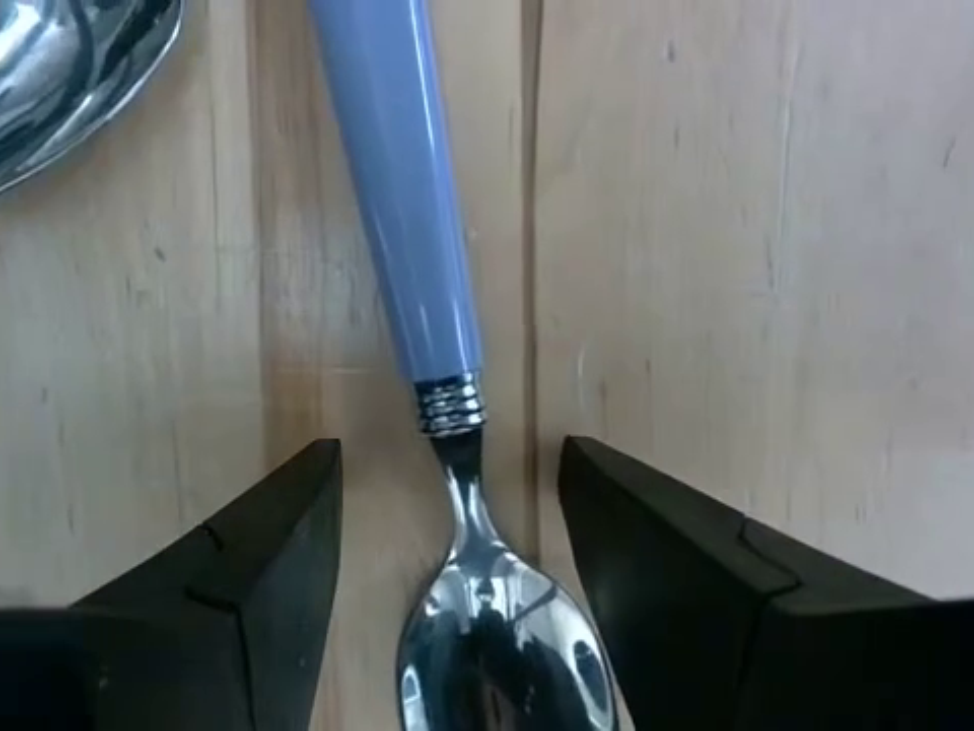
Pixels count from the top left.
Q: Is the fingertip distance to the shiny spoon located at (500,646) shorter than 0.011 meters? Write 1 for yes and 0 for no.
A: 0
